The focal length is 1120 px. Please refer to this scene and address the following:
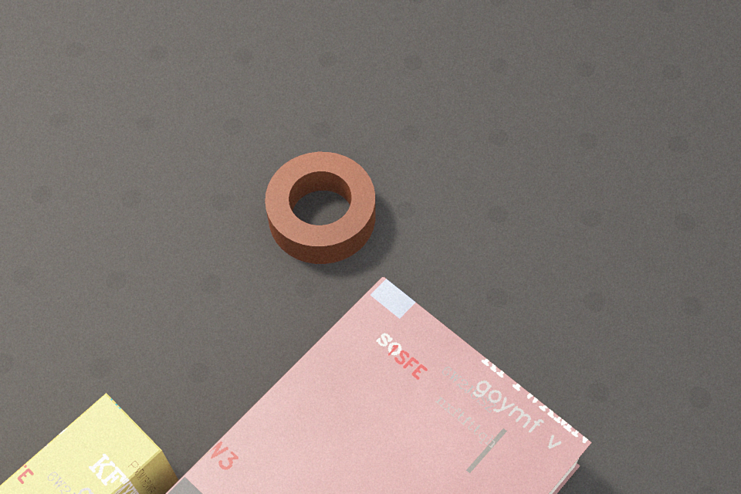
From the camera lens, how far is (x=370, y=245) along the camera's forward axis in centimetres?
57.6

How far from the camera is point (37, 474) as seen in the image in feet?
1.555

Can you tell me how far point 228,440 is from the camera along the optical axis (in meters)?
0.491

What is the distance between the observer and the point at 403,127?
61.0cm

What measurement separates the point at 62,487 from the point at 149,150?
0.669 ft

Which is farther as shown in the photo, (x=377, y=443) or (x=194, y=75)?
(x=194, y=75)

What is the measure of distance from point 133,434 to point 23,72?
0.252 m

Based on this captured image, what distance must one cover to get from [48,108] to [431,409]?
282 millimetres

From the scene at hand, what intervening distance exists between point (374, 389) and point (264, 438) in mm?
54

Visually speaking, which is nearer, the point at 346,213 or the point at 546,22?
the point at 346,213

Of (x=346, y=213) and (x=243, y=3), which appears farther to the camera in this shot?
(x=243, y=3)

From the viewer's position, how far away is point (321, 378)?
504 mm

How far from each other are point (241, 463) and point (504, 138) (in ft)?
0.763

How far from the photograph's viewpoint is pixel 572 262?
0.569 m

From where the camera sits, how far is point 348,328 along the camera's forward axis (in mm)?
516

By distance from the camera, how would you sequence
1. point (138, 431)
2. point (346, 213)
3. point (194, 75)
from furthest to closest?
point (194, 75) → point (346, 213) → point (138, 431)

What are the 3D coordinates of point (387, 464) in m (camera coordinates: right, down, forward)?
(0.008, 0.094, 0.485)

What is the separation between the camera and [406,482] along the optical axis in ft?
1.578

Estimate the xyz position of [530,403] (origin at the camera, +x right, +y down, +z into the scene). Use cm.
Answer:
(7.1, 6.9, 49.7)

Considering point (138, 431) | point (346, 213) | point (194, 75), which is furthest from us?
point (194, 75)

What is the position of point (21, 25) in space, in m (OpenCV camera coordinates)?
(-0.202, -0.128, 0.648)

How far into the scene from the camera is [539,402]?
497 mm
